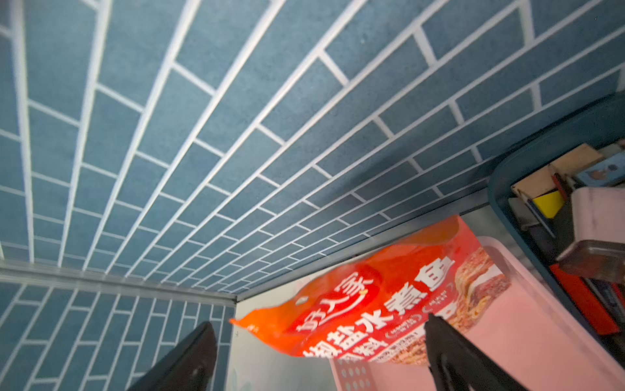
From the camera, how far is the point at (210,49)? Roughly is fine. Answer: 7 inches
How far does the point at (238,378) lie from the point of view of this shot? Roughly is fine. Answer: 23 inches
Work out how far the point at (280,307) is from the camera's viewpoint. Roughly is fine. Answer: 6 inches
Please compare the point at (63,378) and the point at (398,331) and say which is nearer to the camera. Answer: The point at (398,331)
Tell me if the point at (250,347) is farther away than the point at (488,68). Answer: Yes
